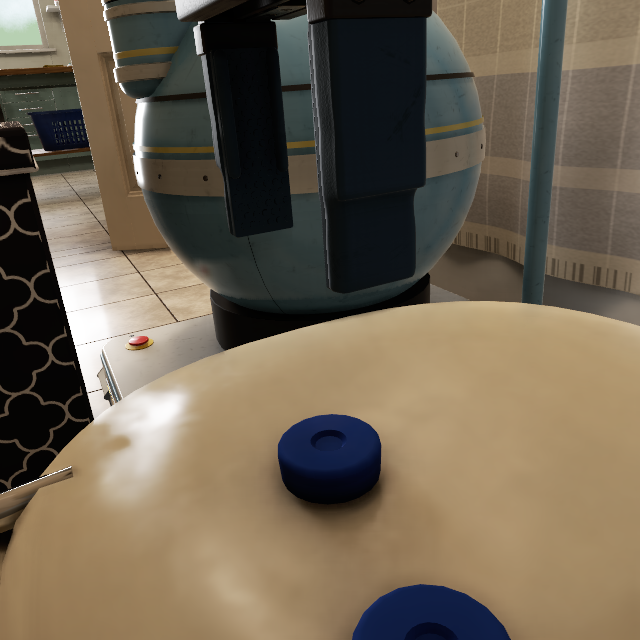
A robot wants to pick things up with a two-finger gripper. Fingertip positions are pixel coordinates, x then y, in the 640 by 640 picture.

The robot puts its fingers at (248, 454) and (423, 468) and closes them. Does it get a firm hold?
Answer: Yes

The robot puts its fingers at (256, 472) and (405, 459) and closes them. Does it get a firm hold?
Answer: Yes

